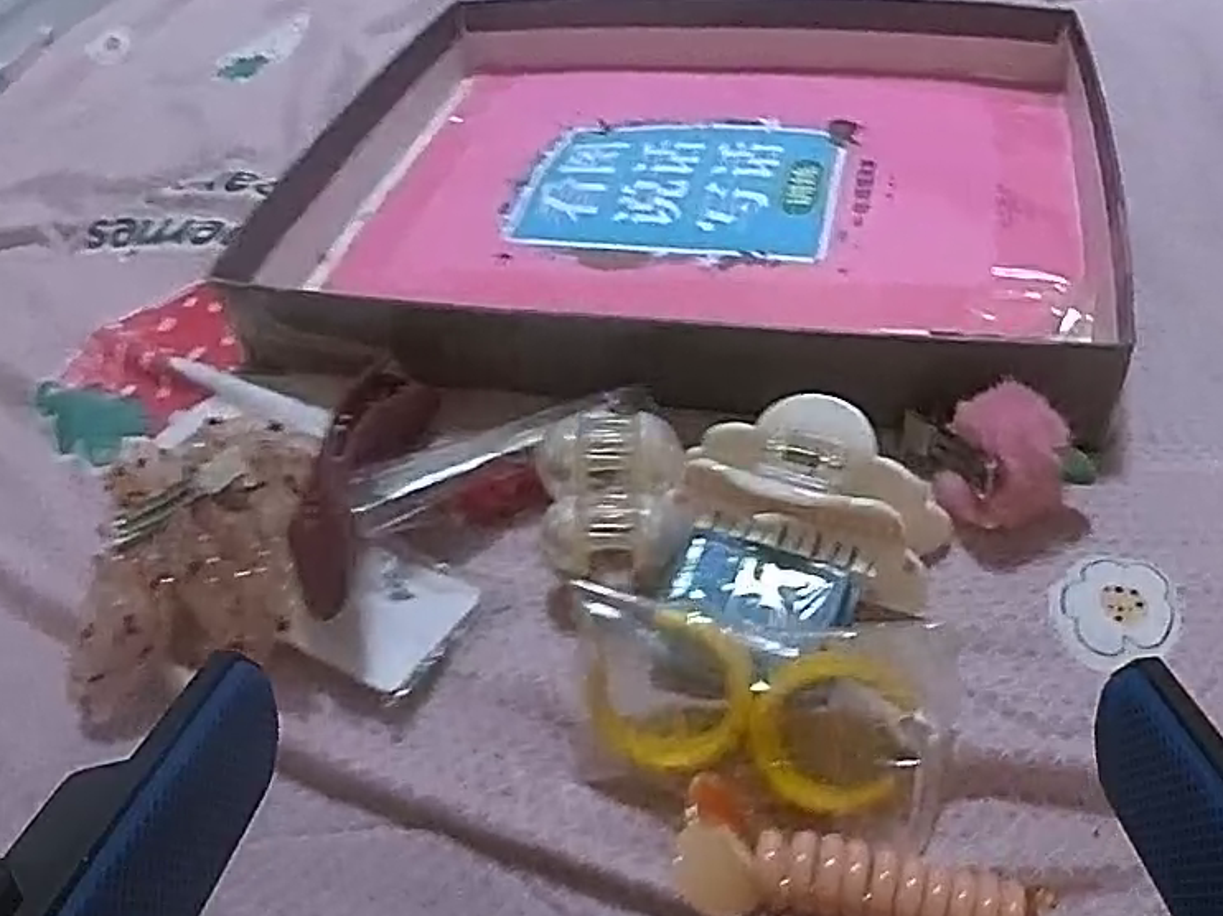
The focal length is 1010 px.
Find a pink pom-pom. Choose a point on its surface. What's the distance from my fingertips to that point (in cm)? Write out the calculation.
Where the fingertips would meet: pixel (695, 665), depth ≈ 12.9 cm
Pink pom-pom: pixel (1011, 424), depth ≈ 24.9 cm
Ahead = object depth − fingertip depth = 24.9 − 12.9 = 12.0 cm
Right of the fingertips ≈ 8.2 cm
Down from the fingertips ≈ -2.7 cm
Straight-line distance = √(ahead² + right² + down²) = √(12.0² + 8.2² + (-2.7)²) = 14.8 cm
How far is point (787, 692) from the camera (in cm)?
20.5
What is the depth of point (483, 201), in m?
0.403
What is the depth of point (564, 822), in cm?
21.4
